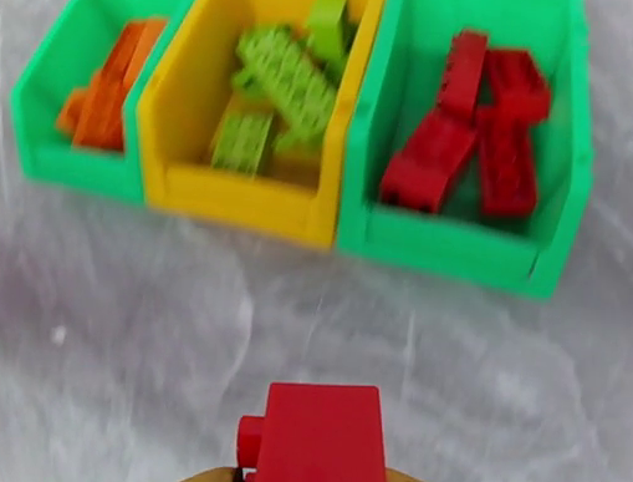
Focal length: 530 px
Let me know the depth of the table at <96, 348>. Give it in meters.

Close to 0.32 meters.

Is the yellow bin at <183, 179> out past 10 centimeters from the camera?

yes

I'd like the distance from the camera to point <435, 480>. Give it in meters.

The camera is 0.26 meters from point <435, 480>.

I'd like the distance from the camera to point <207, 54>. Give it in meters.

I'd say 0.32 meters.

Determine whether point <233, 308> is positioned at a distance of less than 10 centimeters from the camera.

no

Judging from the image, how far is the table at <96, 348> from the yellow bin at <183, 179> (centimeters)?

Around 13 centimeters.

